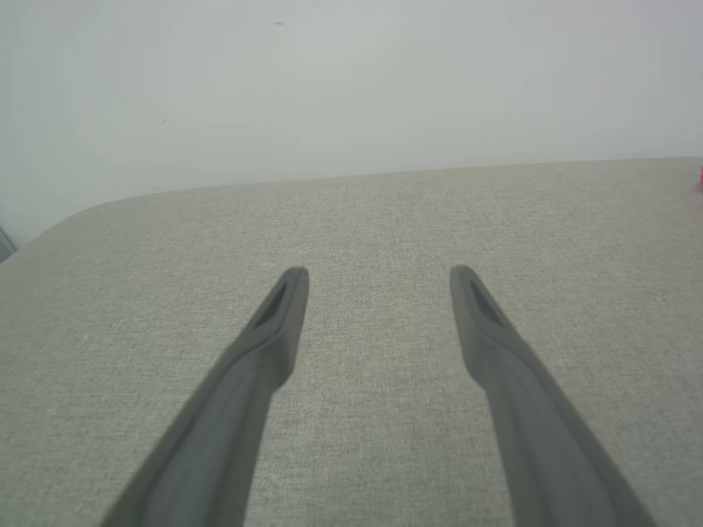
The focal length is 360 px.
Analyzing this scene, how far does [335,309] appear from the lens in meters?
0.24

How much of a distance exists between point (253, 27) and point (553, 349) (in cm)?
54.4

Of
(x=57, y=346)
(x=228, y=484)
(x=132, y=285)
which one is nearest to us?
(x=228, y=484)

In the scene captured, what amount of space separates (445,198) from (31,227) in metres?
0.80

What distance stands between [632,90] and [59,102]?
2.931ft

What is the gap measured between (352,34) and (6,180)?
657 mm

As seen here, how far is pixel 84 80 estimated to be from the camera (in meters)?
0.55

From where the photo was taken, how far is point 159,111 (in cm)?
57.5

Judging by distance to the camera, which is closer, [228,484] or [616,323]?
[228,484]

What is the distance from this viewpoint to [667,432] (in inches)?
6.05

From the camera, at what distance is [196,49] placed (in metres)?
0.52

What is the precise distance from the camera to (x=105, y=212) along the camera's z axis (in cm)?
44.6

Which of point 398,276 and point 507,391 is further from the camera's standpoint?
point 398,276

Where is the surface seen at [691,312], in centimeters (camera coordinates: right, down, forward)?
(21.2, 3.2, 19.9)

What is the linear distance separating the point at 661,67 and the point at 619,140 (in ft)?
0.39

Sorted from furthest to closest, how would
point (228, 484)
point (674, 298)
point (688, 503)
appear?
point (674, 298)
point (688, 503)
point (228, 484)

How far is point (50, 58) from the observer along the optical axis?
1.758 feet

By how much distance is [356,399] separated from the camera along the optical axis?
7.56 inches

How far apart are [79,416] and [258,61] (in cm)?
48.9

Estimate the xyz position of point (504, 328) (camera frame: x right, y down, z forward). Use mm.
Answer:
(35, 15, 79)

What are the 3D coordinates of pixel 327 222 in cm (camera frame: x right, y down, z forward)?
(-2.3, -3.9, 33.8)

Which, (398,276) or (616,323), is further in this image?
(398,276)

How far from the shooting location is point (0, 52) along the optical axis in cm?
53.2
